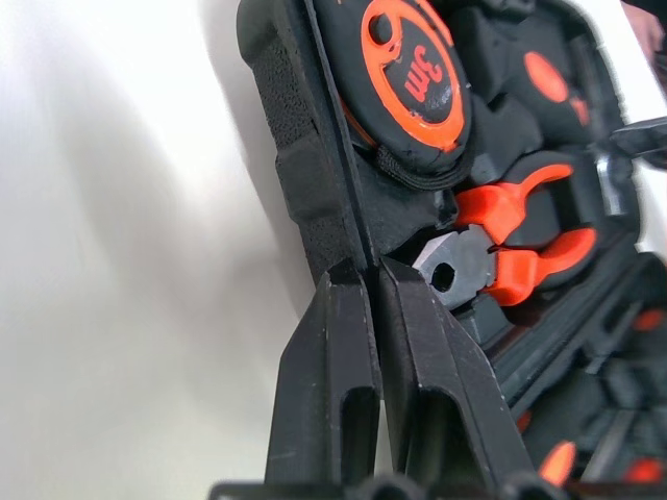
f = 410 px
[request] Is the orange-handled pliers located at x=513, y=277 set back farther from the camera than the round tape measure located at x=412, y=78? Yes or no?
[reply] yes
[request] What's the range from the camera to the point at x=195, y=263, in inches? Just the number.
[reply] 4.2
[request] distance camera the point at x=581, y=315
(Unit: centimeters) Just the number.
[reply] 15.7
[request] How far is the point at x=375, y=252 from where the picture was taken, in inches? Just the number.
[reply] 3.7
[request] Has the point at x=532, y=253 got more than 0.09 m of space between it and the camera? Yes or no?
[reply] yes
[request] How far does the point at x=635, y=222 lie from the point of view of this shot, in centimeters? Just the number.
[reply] 21.0
